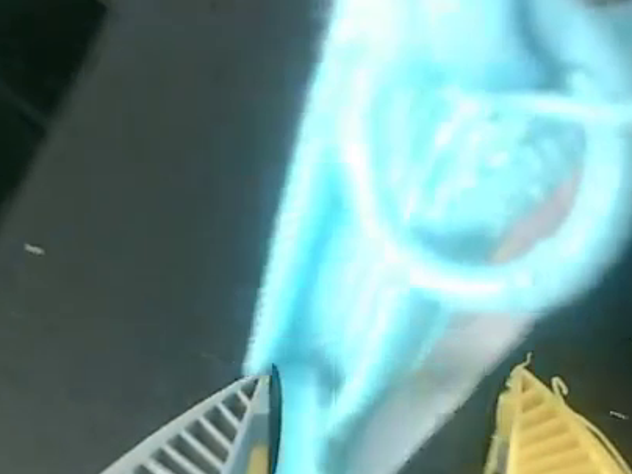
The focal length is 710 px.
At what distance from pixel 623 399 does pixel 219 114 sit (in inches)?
10.94

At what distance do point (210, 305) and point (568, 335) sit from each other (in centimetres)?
19.8

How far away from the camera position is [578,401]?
25.9 cm

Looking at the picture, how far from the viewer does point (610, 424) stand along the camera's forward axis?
24.9 centimetres

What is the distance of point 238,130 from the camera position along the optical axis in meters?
0.417

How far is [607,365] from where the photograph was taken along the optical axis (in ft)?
0.843

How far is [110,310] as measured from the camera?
443 millimetres

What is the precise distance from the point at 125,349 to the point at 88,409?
44mm

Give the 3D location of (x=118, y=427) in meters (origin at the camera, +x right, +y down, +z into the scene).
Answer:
(-0.113, 0.110, 0.408)

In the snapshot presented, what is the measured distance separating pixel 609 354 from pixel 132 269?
11.30 inches

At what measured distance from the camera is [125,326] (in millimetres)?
430

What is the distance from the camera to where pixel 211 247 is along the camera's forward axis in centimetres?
40.5

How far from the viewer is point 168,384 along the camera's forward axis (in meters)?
0.394

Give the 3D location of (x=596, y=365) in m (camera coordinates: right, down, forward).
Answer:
(0.105, 0.048, 0.259)

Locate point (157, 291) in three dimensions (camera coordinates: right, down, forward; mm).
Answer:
(-93, 32, 421)

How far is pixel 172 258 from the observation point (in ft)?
1.382
